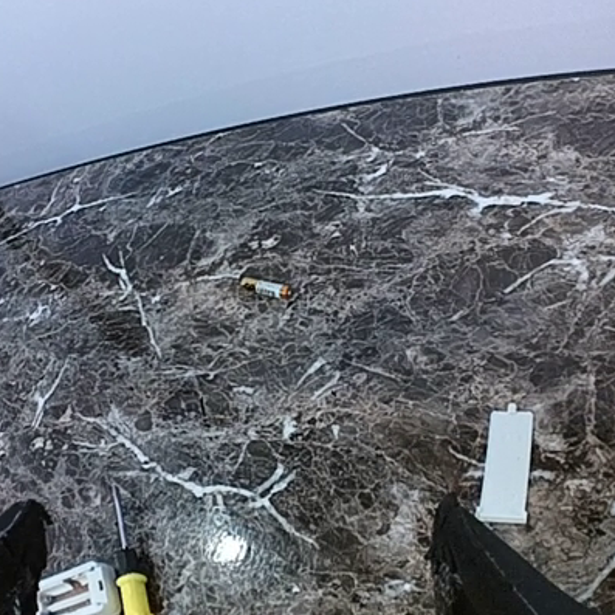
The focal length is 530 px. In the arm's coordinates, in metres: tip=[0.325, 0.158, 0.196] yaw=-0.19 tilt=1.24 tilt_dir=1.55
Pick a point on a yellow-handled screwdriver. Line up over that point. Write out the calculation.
Yellow-handled screwdriver: pixel (132, 581)
Where the gripper would land: (406, 609)
Offset right in the image: about -0.157 m
Offset up in the image: about 0.027 m
Image right, in the arm's axes = (cos(yaw), sin(yaw)) = (cos(-0.19), sin(-0.19)) = (0.982, -0.189)
Image up, in the arm's axes = (-sin(yaw), cos(yaw)) = (0.189, 0.982)
Move = offset right * image right + offset up * image up = -0.157 * (0.982, -0.189) + 0.027 * (0.189, 0.982) = (-0.149, 0.056) m
Target = tip + move = (0.325, 0.158) + (-0.149, 0.056) = (0.176, 0.214) m
Distance to move = sqrt((-0.149)^2 + 0.056^2) = 0.159 m
Lined up to begin with (within 0.02 m)? 0.159 >= 0.02, so no
